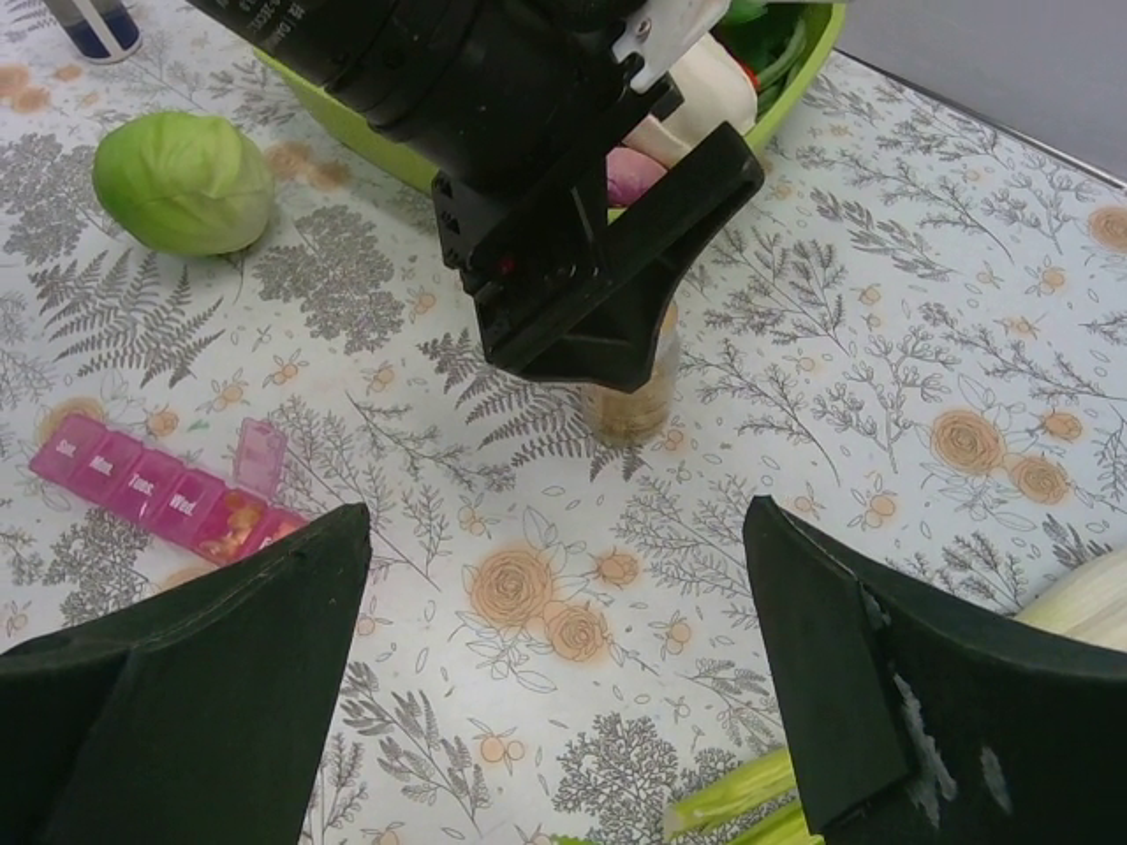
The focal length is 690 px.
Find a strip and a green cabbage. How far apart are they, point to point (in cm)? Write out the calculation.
Strip: at (141, 484), depth ~ 37.0 cm
Green cabbage: at (182, 180), depth ~ 39.5 cm
Gap across the image ~ 17.4 cm
Depth gap = 39.5 - 37.0 = 2.5 cm
Distance = sqrt(gap across the image**2 + depth gap**2) = sqrt(17.4**2 + 2.5**2) = 17.6 cm
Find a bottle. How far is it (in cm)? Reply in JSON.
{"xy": [629, 418], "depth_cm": 36.7}
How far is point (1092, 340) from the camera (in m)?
0.41
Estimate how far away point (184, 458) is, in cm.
40.2
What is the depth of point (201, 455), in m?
0.40
